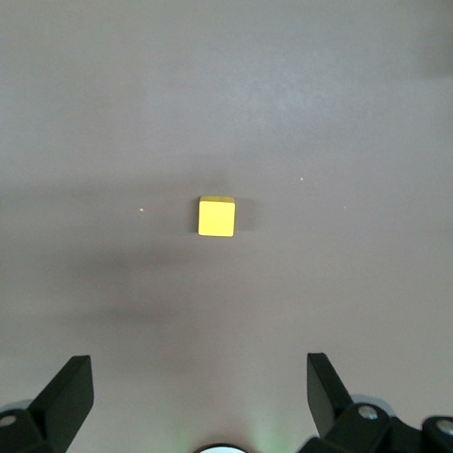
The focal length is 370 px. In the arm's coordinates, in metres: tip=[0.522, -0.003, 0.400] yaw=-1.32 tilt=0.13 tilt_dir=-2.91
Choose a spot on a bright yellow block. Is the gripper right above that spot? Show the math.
Bright yellow block: at (216, 209)
Spot straight below the gripper: (214, 209)
Gap right in the picture ≈ 0.003 m
Gap up in the picture ≈ -0.001 m
Picture right, in the arm's axes = (cos(yaw), sin(yaw)) = (cos(-1.32), sin(-1.32)) = (0.248, -0.969)
Picture up, in the arm's axes = (-sin(yaw), cos(yaw)) = (0.969, 0.248)
Move = gap right * picture right + gap up * picture up = 0.003 * (0.248, -0.969) + (-0.001) * (0.969, 0.248) = (0.000, -0.003) m
Goal = tip + move = (0.522, -0.003) + (0.000, -0.003) = (0.522, -0.006) m
Length of the move = sqrt(0.000^2 + (-0.003)^2) = 0.003 m
Lined up (within 0.02 m)? 0.003 < 0.02, so yes
